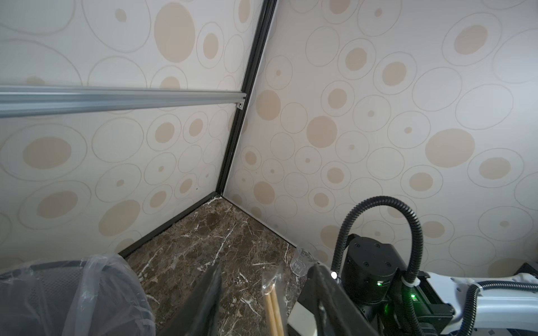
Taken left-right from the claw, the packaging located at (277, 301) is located 0.3 inches to the right.
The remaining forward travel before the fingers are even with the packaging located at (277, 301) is 0.8 inches.
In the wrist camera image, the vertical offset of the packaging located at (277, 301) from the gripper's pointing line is 2.3 inches down.
